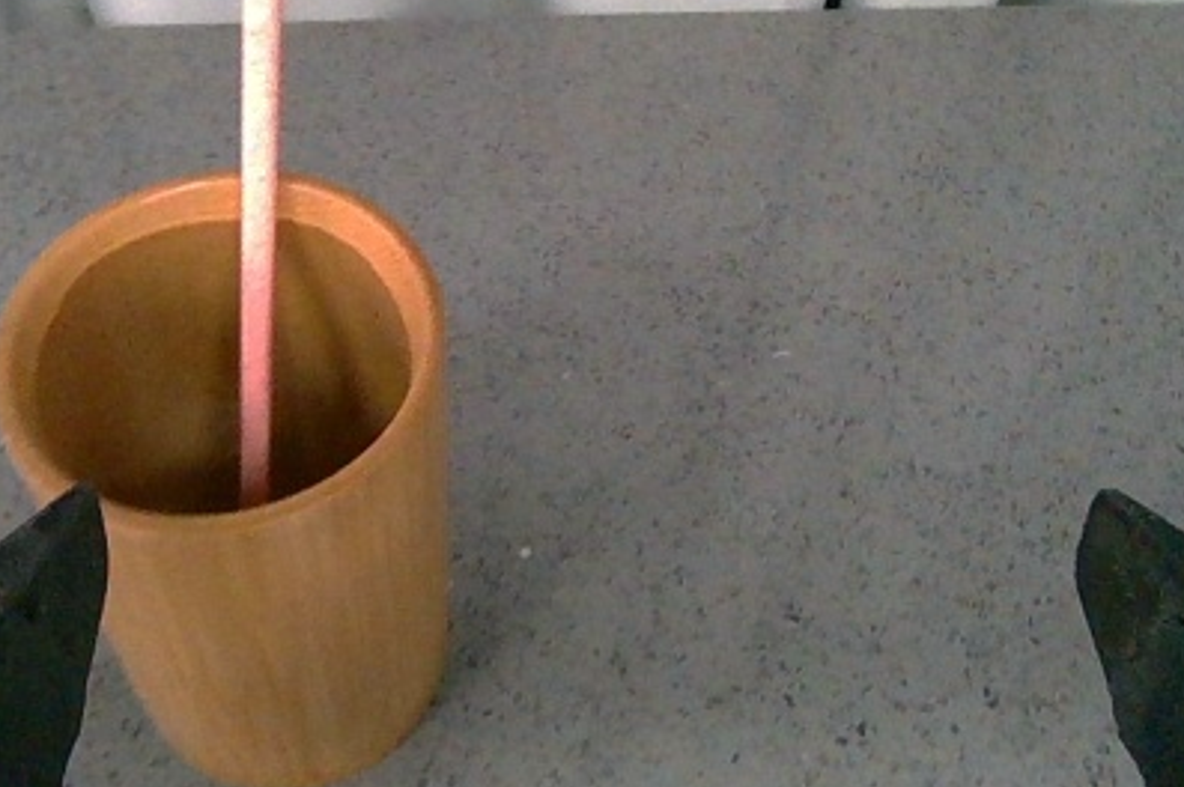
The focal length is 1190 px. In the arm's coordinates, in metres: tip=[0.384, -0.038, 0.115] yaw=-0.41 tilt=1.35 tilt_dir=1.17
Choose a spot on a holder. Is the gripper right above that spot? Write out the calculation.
Holder: pixel (260, 523)
Spot straight below the gripper: below the picture
Gap right in the picture ≈ -0.044 m
Gap up in the picture ≈ 0.048 m
Picture right, in the arm's axes = (cos(yaw), sin(yaw)) = (cos(-0.41), sin(-0.41)) = (0.917, -0.399)
Picture up, in the arm's axes = (-sin(yaw), cos(yaw)) = (0.399, 0.917)
Move = gap right × picture right + gap up × picture up = -0.044 × (0.917, -0.399) + 0.048 × (0.399, 0.917) = (-0.021, 0.062) m
New position = tip + move = (0.384, -0.038) + (-0.021, 0.062) = (0.363, 0.024) m
Distance to move = √((-0.021)² + 0.062²) = 0.065 m
Lined up (within 0.02 m)? 0.065 ≥ 0.02, so no
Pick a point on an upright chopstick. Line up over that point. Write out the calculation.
Upright chopstick: pixel (260, 61)
Spot straight below the gripper: below the picture
Gap right in the picture ≈ -0.050 m
Gap up in the picture ≈ 0.129 m
Picture right, in the arm's axes = (cos(yaw), sin(yaw)) = (cos(-0.41), sin(-0.41)) = (0.917, -0.399)
Picture up, in the arm's axes = (-sin(yaw), cos(yaw)) = (0.399, 0.917)
Move = gap right × picture right + gap up × picture up = -0.050 × (0.917, -0.399) + 0.129 × (0.399, 0.917) = (0.006, 0.138) m
New position = tip + move = (0.384, -0.038) + (0.006, 0.138) = (0.390, 0.100) m
Distance to move = √(0.006² + 0.138²) = 0.138 m
Lined up before the move (within 0.02 m)? 0.138 ≥ 0.02, so no
